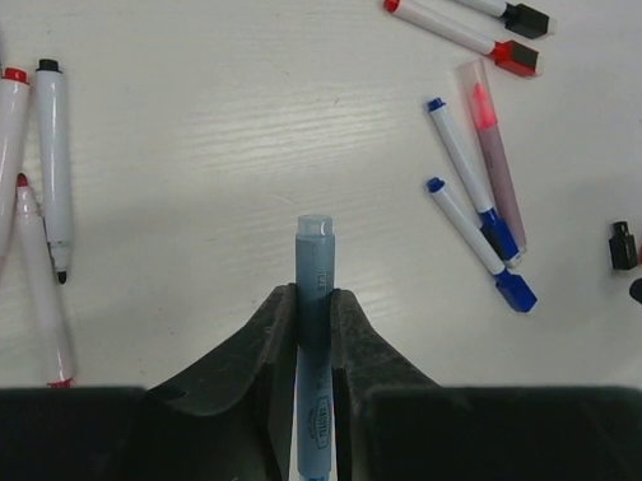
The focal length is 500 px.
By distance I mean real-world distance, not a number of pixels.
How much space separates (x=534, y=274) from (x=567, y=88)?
124mm

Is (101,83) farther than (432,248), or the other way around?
(432,248)

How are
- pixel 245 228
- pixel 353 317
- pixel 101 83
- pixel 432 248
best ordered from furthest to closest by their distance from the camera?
pixel 432 248
pixel 245 228
pixel 101 83
pixel 353 317

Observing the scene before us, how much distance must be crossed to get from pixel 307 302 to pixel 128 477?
0.339 ft

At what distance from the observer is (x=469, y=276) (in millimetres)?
295

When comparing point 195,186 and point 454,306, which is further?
point 454,306

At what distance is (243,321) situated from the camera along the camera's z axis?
0.238 m

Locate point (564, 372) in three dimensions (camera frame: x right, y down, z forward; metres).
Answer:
(0.167, 0.090, 0.335)

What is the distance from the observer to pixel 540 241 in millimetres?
318

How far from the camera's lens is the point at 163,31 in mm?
217

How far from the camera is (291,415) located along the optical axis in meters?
0.123

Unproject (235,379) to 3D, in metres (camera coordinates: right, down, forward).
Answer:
(-0.014, 0.022, 0.081)

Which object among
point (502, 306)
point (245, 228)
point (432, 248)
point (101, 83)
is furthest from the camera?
point (502, 306)

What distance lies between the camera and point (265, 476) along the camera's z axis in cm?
8.3

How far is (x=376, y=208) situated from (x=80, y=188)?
0.463 feet

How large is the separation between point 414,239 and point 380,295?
3.7 centimetres

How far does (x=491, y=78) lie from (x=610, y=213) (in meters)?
0.140

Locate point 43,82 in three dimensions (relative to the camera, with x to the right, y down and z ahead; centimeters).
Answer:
(-10.7, -6.1, 19.4)

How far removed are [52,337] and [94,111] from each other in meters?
0.094

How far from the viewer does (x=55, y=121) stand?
19.8cm

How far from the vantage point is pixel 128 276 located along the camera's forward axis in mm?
216

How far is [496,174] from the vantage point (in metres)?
0.292
